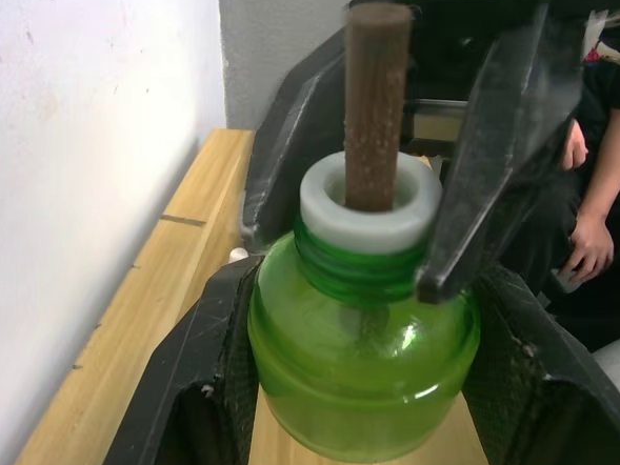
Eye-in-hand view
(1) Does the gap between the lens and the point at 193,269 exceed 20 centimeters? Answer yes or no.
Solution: Yes
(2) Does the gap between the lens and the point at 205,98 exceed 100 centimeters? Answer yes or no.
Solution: No
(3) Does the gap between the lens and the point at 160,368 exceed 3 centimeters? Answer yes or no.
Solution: Yes
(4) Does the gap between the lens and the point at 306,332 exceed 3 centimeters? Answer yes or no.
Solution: Yes
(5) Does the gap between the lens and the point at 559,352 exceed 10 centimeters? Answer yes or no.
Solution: No
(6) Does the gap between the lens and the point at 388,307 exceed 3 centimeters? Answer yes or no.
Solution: Yes
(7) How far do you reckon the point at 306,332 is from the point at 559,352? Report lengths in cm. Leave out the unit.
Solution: 3.8
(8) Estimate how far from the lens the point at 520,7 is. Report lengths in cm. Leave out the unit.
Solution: 8.4
